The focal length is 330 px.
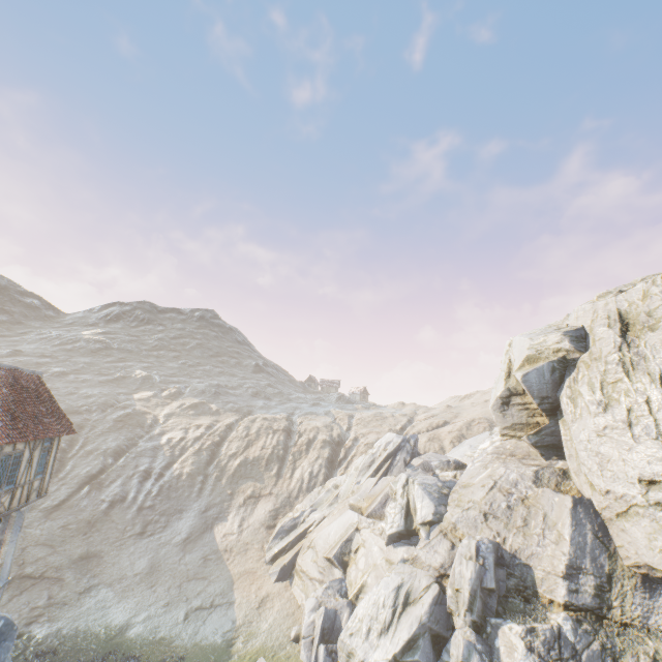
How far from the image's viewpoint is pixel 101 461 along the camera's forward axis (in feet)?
125

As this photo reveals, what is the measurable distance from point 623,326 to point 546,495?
10.5m

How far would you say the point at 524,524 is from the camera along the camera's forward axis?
61.7ft

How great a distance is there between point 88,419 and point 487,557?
52225 millimetres

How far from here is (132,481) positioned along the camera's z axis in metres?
35.9

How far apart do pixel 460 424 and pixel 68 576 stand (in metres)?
44.5

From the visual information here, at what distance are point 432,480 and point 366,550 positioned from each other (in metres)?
7.11

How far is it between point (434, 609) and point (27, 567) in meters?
29.2

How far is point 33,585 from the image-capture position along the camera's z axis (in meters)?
23.4

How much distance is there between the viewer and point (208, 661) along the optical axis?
19094 mm

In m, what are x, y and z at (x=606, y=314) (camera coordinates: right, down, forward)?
(16.83, -0.98, 20.20)

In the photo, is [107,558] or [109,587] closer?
[109,587]

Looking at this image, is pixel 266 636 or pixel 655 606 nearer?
pixel 655 606

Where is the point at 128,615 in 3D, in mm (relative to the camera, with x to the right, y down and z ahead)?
(-13679, 19277, 22391)

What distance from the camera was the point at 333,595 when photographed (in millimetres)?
21984

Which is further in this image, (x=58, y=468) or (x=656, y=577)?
(x=58, y=468)

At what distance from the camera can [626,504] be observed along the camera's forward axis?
50.4 feet

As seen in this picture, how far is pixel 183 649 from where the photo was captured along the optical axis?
786 inches

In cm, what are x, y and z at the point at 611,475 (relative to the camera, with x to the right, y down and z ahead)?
(1371, 704, 1616)

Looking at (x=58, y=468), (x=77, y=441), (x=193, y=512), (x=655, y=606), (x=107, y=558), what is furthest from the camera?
(x=77, y=441)

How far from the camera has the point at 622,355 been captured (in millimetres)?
17516

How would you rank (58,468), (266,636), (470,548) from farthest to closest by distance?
(58,468), (266,636), (470,548)

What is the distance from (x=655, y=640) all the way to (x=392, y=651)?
1070 cm
